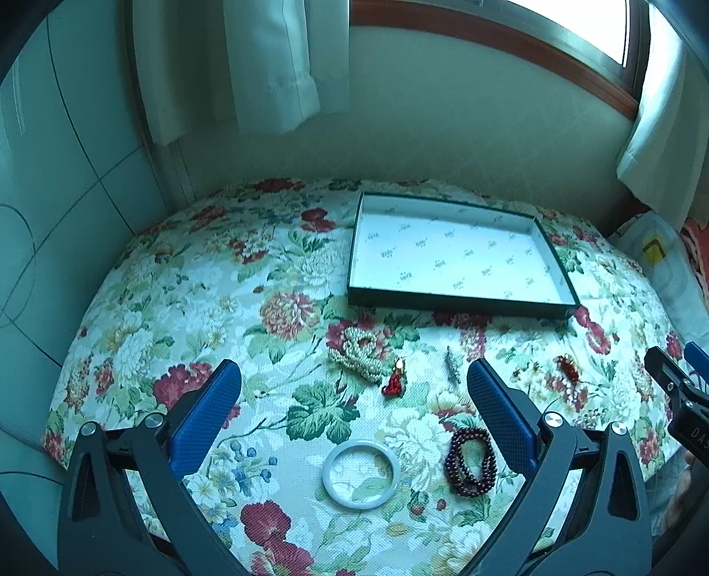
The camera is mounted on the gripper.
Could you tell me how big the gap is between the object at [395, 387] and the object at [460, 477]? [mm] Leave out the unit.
67
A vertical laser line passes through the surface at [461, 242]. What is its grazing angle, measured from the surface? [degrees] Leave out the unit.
90
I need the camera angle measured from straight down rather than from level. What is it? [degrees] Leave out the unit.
40
